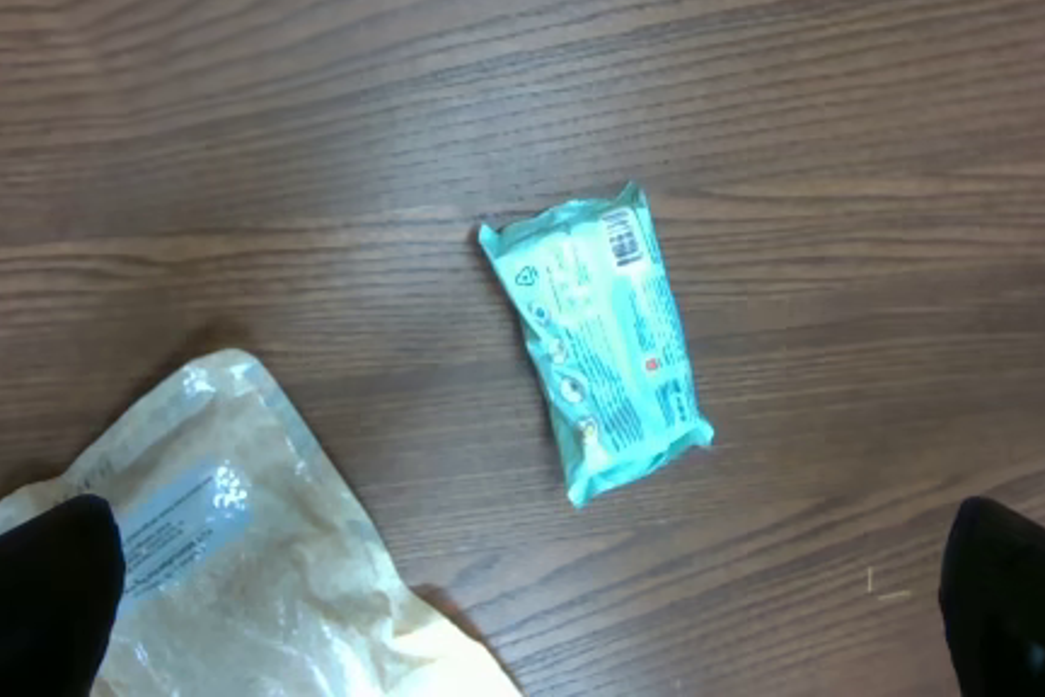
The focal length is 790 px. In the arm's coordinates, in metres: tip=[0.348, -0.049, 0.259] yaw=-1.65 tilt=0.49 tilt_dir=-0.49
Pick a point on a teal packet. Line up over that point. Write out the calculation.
Teal packet: pixel (598, 340)
Spot straight below the gripper: (392, 331)
Offset right in the picture ≈ 0.089 m
Offset up in the picture ≈ -0.002 m
Picture right, in the arm's axes = (cos(yaw), sin(yaw)) = (cos(-1.65), sin(-1.65)) = (-0.079, -0.997)
Picture up, in the arm's axes = (-sin(yaw), cos(yaw)) = (0.997, -0.079)
Move = offset right × picture right + offset up × picture up = 0.089 × (-0.079, -0.997) + (-0.002) × (0.997, -0.079) = (-0.009, -0.089) m
New position = tip + move = (0.348, -0.049) + (-0.009, -0.089) = (0.339, -0.138) m
Distance to move = √((-0.009)² + (-0.089)²) = 0.089 m
Lined up before the move (within 0.02 m)? 0.089 ≥ 0.02, so no
